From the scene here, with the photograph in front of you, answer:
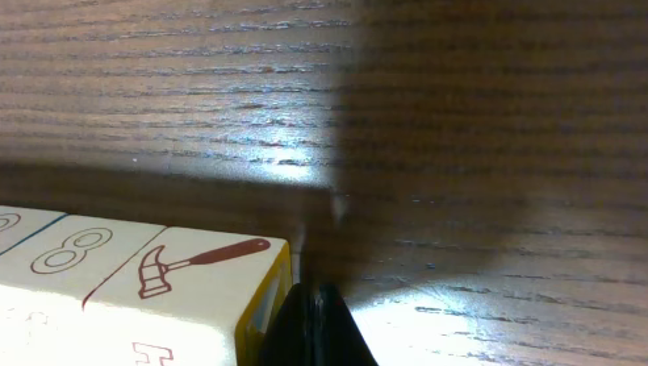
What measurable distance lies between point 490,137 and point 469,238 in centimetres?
2.1

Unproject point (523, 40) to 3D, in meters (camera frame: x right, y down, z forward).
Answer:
(0.033, -0.023, 0.070)

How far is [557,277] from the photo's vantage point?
3.32 inches

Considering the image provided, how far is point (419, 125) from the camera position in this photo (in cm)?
7.9

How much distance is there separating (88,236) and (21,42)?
46mm

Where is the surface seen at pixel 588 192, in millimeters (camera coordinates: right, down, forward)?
(46, 2, 77)

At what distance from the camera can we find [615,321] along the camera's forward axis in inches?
3.36

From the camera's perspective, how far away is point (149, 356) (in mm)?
76

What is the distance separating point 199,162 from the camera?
0.304 feet

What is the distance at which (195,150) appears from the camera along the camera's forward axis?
9.2 centimetres

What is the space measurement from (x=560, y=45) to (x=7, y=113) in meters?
0.12

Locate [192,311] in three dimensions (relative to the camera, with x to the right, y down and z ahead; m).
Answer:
(-0.022, 0.022, 0.073)

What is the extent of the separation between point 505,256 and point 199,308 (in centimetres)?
5.8

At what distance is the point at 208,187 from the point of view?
0.10 m

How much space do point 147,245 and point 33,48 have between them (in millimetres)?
52

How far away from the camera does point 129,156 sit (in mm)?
96

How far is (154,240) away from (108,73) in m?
0.04

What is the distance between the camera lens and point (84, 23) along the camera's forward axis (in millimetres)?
86
